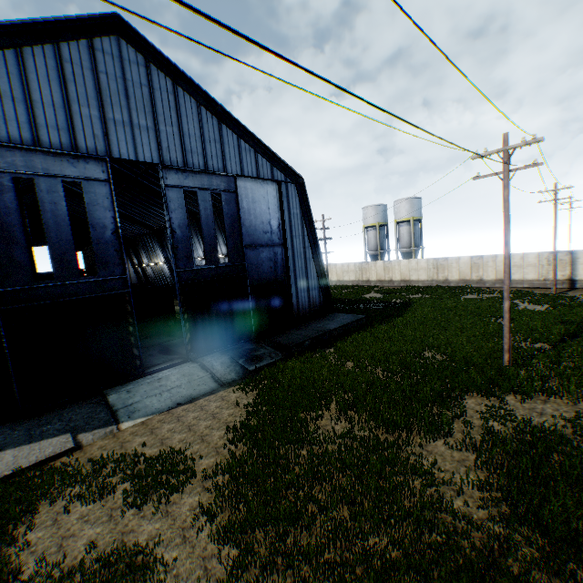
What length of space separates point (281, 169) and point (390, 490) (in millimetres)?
19697

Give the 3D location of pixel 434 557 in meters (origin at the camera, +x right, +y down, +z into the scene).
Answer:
(2.61, 4.88, 5.34)

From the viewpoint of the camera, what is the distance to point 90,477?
344 inches

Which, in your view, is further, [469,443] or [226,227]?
[226,227]

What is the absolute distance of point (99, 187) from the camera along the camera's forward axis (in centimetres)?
1321

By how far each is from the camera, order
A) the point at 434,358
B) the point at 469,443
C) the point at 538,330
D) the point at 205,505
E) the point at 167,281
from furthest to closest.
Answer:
1. the point at 167,281
2. the point at 538,330
3. the point at 434,358
4. the point at 469,443
5. the point at 205,505

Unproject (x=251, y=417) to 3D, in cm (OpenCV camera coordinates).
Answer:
(-148, 473, 1092)

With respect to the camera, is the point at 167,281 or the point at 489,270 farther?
the point at 167,281

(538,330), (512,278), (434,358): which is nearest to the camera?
(434,358)

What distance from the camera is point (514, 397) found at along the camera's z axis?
10.8 metres

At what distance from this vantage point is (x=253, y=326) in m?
19.3

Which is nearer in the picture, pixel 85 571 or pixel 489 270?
pixel 85 571

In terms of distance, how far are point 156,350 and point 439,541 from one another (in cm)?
1783

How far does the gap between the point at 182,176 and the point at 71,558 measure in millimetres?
15386

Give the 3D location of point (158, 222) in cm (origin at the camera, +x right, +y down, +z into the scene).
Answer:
(-1851, -954, 4044)

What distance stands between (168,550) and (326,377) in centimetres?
853

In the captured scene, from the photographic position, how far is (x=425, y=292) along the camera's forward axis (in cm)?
3300

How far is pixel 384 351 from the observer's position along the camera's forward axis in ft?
52.0

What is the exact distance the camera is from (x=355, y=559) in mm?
5461

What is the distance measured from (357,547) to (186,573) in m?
3.45

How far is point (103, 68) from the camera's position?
13.3m

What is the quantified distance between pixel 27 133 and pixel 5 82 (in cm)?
181

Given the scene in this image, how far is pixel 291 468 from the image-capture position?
27.2 feet
